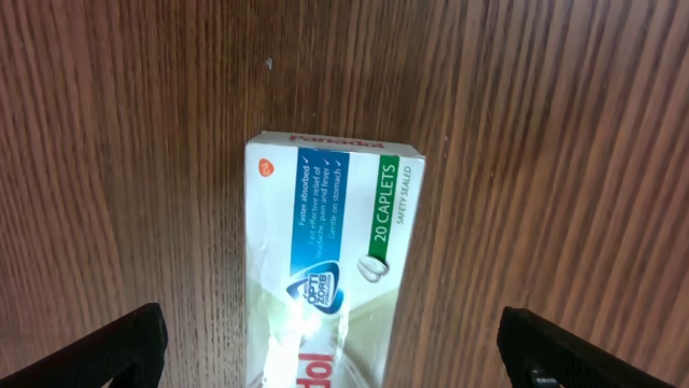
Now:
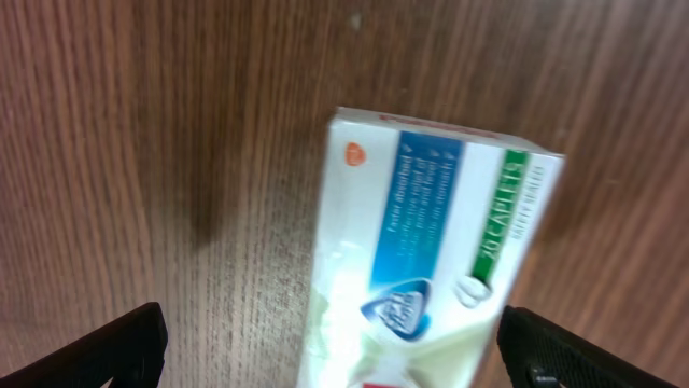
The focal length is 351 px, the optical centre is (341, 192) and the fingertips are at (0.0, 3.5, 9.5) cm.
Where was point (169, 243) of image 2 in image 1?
[135, 254]
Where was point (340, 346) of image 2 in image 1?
[275, 323]
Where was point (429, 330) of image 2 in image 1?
[343, 303]
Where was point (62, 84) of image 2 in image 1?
[37, 128]
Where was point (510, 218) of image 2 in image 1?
[392, 207]
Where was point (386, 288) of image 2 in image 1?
[303, 271]
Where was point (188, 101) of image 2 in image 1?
[142, 134]
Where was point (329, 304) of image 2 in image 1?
[261, 287]
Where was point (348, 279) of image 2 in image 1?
[273, 266]
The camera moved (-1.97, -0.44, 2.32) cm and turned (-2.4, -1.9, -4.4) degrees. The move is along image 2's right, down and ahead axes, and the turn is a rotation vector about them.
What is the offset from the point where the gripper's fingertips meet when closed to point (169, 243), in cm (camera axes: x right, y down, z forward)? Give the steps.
In image 1: (135, 254)
Lens distortion: small
With the camera's turn undone = (135, 254) rotated by (2.4, 1.9, 4.4) degrees = (148, 223)
Parallax in x = 148 − 169 = -21 px
Pixels from centre = 148 − 341 = -193 px
Depth = (focal length × move right − pixels from centre × move ahead) / parallax = (351 × (-1.97) − (-193) × 2.32) / (-21) = (-691.47 − (-447.76)) / (-21) = -243.71 / (-21) = 11.6 cm
Right of the camera = (x − centre x) × depth / focal length = (169 − 341) × 11.6 / 351 = -5.7 cm
Down from the camera = (y − centre y) × depth / focal length = (243 − 192) × 11.6 / 351 = 1.7 cm
Offset = (right, down, depth) − fingertips = (-5.7, 1.7, 11.6) − (0.0, 3.5, 9.5) = (-5.7, -1.8, 2.1) cm
Is that point where the fingertips would close? no
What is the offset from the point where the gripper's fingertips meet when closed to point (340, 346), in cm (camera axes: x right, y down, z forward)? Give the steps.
In image 1: (275, 323)
Lens distortion: small
With the camera's turn undone = (275, 323) rotated by (2.4, 1.9, 4.4) degrees = (279, 301)
Parallax in x = 279 − 340 = -61 px
Pixels from centre = 279 − 341 = -62 px
Depth = (focal length × move right − pixels from centre × move ahead) / parallax = (351 × (-1.97) − (-62) × 2.32) / (-61) = (-691.47 − (-143.84)) / (-61) = -547.63 / (-61) = 9.0 cm
Right of the camera = (x − centre x) × depth / focal length = (340 − 341) × 9.0 / 351 = 0.0 cm
Down from the camera = (y − centre y) × depth / focal length = (346 − 192) × 9.0 / 351 = 3.9 cm
Offset = (right, down, depth) − fingertips = (0.0, 3.9, 9.0) − (0.0, 3.5, 9.5) = (0.0, 0.4, -0.5) cm
Is that point where the fingertips would close? yes
